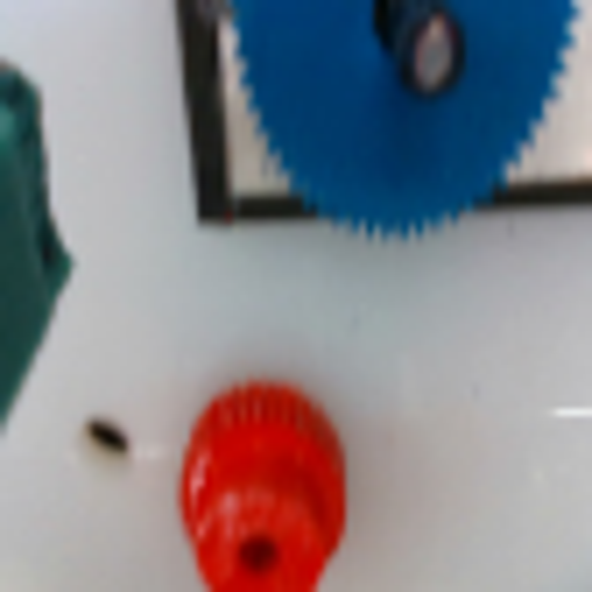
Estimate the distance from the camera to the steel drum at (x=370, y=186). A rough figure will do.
no steel drum in view
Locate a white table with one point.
(x=461, y=391)
